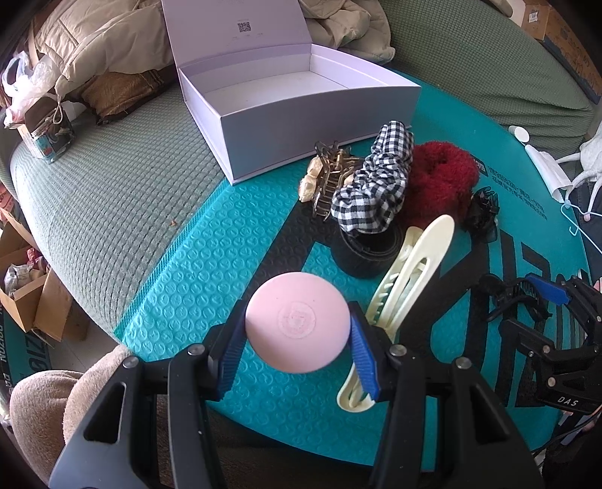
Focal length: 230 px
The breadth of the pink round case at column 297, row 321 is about 4.9 centimetres.
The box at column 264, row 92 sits 26.9 centimetres from the camera.
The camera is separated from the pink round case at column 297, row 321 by 10.2 centimetres.
